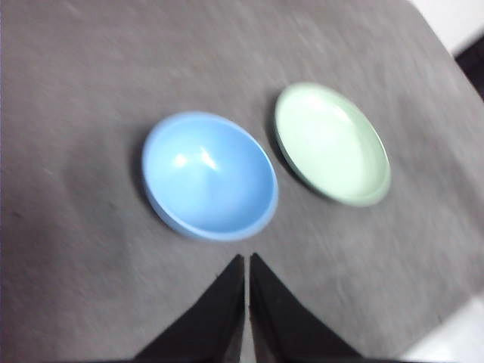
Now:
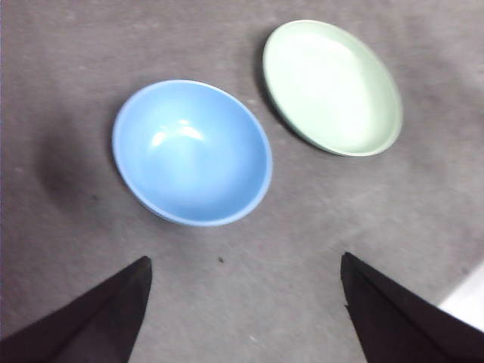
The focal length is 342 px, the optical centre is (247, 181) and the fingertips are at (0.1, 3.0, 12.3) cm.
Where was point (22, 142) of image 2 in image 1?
[56, 149]
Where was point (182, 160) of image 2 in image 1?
[197, 183]
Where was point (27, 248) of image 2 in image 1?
[42, 242]
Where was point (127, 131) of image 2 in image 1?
[155, 150]
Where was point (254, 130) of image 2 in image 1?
[265, 165]
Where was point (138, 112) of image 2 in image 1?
[166, 136]
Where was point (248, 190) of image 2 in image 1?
[253, 215]
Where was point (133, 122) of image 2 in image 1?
[161, 144]
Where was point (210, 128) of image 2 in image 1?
[225, 160]
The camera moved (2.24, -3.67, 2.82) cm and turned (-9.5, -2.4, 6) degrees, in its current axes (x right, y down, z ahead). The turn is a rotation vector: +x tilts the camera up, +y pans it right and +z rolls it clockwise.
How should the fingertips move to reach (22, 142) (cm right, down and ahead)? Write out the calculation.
In image 1: (56, 149)
Lens distortion: small
Without the rotation = (56, 149) rotated by (9.5, 2.4, -6) degrees = (65, 112)
Disparity in x = 65 - 22 = 43 px
Pixels from centre = 65 - 247 = -182 px
Depth = (focal length × move right - pixels from centre × move ahead) / disparity = (342 × 2.24 - (-182) × 2.82) / 43 = (766.08 - (-513.24)) / 43 = 1279.32 / 43 = 29.8 cm
Right of the camera = (x - centre x) × depth / focal length = (22 - 247) × 29.8 / 342 = -19.6 cm
Down from the camera = (y - centre y) × depth / focal length = (142 - 181) × 29.8 / 342 = -3.4 cm
From the fingertips = (right, down, depth) - fingertips = (-19.6, -3.4, 29.8) - (0.1, 3.0, 12.3) = (-19.7, -6.4, 17.5) cm
Would closing now pinch that exact spot? no
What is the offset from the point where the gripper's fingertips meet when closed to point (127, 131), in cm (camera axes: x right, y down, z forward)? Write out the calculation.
In image 1: (155, 150)
Lens distortion: small
Without the rotation = (155, 150) rotated by (9.5, 2.4, -6) degrees = (162, 102)
Disparity in x = 162 - 127 = 35 px
Pixels from centre = 162 - 247 = -85 px
Depth = (focal length × move right - pixels from centre × move ahead) / disparity = (342 × 2.24 - (-85) × 2.82) / 35 = (766.08 - (-239.7)) / 35 = 1005.78 / 35 = 28.7 cm
Right of the camera = (x - centre x) × depth / focal length = (127 - 247) × 28.7 / 342 = -10.1 cm
Down from the camera = (y - centre y) × depth / focal length = (131 - 181) × 28.7 / 342 = -4.2 cm
From the fingertips = (right, down, depth) - fingertips = (-10.1, -4.2, 28.7) - (0.1, 3.0, 12.3) = (-10.2, -7.2, 16.4) cm
Would closing now pinch that exact spot? no
